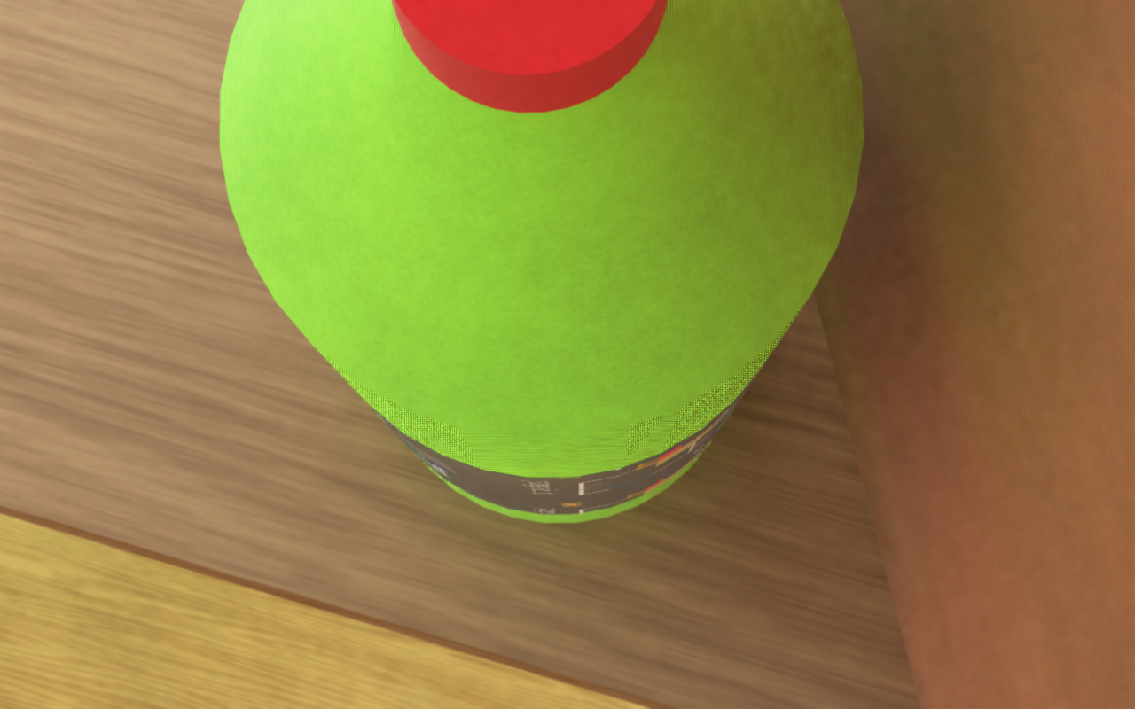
the point at [391, 68] camera distance (millimeters): 242
the point at [480, 88] camera distance (millimeters): 221
the point at [1098, 36] camera distance (millimeters): 249
the point at [529, 552] camera distance (millimeters): 516
